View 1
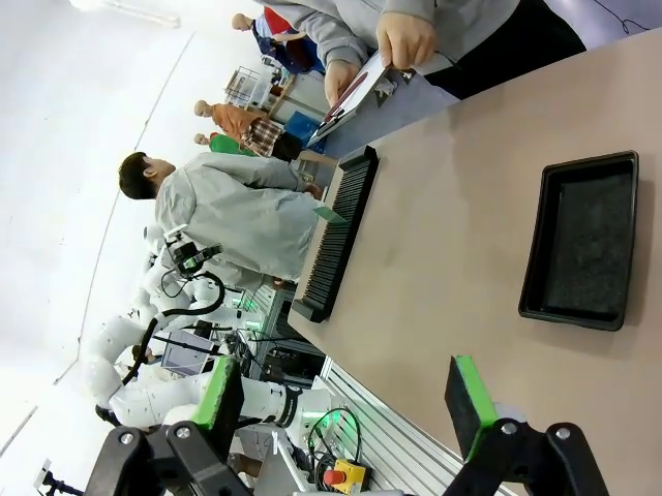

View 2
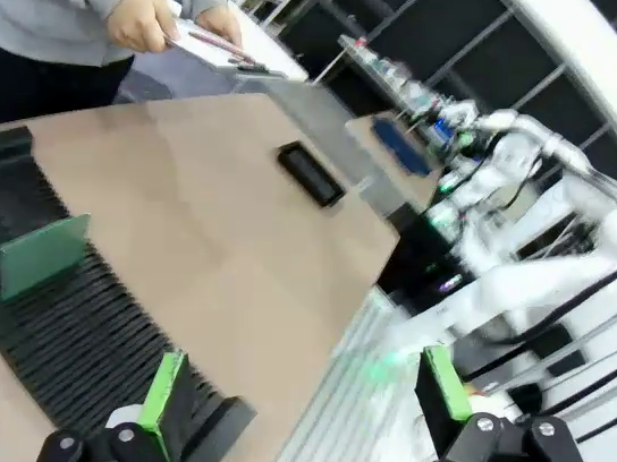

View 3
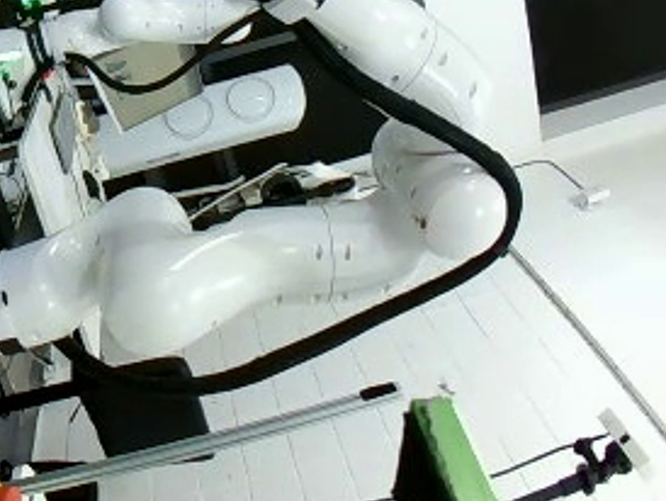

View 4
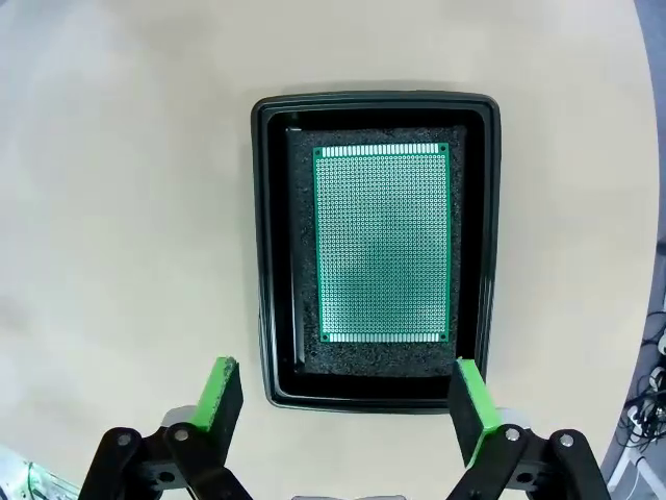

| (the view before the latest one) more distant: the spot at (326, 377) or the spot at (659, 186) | the spot at (659, 186) |
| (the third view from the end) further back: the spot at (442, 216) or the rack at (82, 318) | the spot at (442, 216) |
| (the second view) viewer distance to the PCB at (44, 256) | 0.36 metres |
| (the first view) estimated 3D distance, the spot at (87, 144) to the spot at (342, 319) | 5.44 metres |
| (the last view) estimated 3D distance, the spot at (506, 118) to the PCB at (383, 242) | 0.11 metres |
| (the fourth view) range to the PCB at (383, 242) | 0.22 metres |
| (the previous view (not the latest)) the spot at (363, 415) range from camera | 3.81 metres |
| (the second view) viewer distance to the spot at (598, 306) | 3.40 metres |
